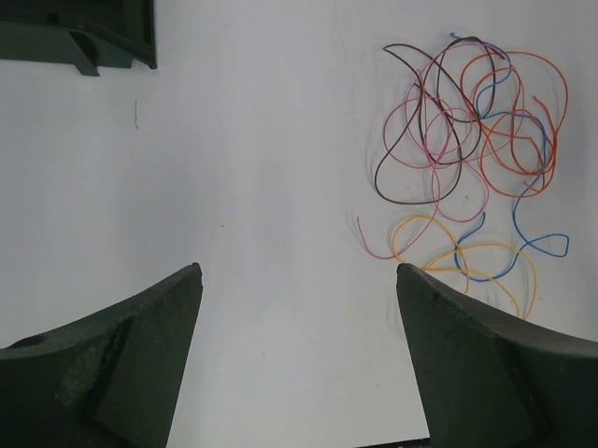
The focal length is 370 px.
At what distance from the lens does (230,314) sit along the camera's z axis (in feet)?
1.089

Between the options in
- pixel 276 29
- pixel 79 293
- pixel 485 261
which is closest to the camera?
pixel 79 293

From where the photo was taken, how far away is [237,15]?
0.344 meters

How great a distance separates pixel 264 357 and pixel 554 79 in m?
0.449

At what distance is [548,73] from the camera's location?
0.421m

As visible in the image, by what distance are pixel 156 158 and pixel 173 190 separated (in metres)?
0.032

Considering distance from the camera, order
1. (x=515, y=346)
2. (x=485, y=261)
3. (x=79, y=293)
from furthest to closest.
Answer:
(x=485, y=261) > (x=79, y=293) > (x=515, y=346)

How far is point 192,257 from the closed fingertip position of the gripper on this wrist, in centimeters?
20.2

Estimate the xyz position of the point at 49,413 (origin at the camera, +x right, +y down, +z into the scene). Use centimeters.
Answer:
(-4.3, 3.2, 6.2)

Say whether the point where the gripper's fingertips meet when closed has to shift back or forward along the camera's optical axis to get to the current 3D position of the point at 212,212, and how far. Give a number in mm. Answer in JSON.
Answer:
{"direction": "forward", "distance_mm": 183}

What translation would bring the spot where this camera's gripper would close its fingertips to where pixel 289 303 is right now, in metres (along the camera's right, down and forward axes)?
(-0.010, 0.055, 0.195)

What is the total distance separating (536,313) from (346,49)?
0.355m

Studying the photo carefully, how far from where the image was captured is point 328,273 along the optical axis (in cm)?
35.4

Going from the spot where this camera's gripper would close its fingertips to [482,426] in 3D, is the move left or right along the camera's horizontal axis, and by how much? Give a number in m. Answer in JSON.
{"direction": "right", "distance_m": 0.042}

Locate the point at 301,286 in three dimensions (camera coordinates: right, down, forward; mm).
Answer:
(-1, 56, 348)

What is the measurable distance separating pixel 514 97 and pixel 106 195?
436mm

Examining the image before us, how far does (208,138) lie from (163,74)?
0.228 feet

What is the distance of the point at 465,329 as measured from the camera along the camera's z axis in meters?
0.088

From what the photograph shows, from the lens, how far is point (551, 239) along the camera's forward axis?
0.413m

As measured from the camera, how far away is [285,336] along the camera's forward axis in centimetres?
34.2

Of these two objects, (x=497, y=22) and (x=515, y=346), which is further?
(x=497, y=22)

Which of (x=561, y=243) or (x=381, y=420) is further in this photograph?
(x=561, y=243)

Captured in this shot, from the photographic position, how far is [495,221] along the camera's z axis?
15.65 inches

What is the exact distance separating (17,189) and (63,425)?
1.011 feet

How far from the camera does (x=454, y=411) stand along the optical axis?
0.311 ft

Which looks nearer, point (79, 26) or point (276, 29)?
point (79, 26)

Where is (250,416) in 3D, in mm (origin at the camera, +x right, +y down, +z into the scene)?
(-47, 174, 332)
